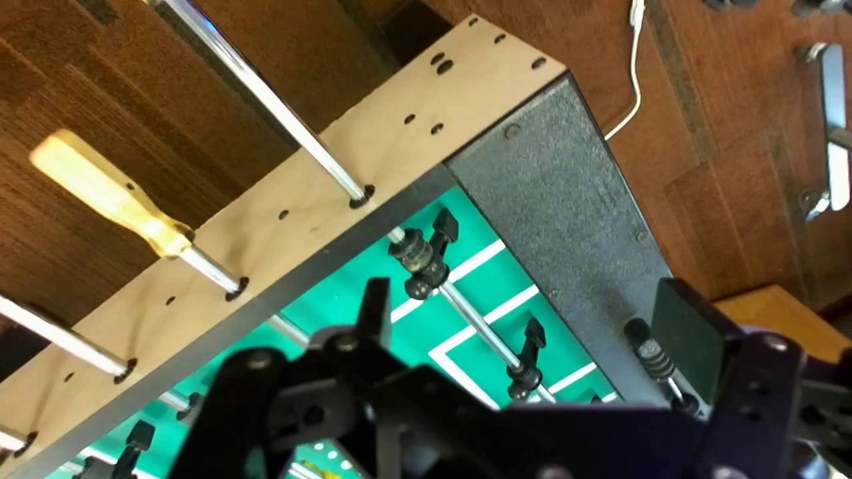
the handle at pixel (63, 157) width, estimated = 1.4 inches
camera depth of the handle at pixel (63, 157) = 14.0 inches
